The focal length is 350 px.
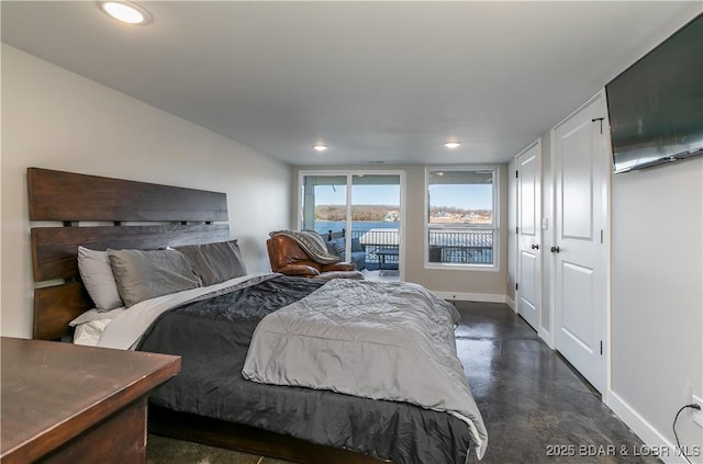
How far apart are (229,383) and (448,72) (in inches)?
86.8

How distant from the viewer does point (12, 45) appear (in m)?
1.88

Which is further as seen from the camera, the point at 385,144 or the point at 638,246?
the point at 385,144

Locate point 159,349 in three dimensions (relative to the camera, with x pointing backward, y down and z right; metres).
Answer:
(-1.95, 0.66, -1.08)

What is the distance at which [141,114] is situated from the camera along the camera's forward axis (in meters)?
2.74

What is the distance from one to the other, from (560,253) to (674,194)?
1564mm

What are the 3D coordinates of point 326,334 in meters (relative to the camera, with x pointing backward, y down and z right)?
(-1.78, 0.52, -0.13)

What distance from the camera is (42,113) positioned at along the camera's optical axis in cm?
203

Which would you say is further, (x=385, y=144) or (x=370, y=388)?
(x=385, y=144)

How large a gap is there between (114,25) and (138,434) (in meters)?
1.87

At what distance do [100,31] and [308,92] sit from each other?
1233mm

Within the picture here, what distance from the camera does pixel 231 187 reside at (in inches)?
156

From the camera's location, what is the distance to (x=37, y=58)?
202 centimetres

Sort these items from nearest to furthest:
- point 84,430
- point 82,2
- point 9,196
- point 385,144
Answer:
point 84,430 < point 82,2 < point 9,196 < point 385,144

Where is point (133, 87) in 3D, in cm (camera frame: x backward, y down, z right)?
(-245, -103, -155)

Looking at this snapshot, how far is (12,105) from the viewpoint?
1874 millimetres

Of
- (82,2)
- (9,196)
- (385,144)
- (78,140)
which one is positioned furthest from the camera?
(385,144)

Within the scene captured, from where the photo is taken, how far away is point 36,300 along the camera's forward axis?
1.93 meters

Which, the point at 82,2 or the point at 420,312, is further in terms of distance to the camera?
the point at 420,312

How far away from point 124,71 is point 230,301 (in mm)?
1618

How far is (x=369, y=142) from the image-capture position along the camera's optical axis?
4.04 metres

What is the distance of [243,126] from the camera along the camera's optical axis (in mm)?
3443

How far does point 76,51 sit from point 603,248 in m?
3.54
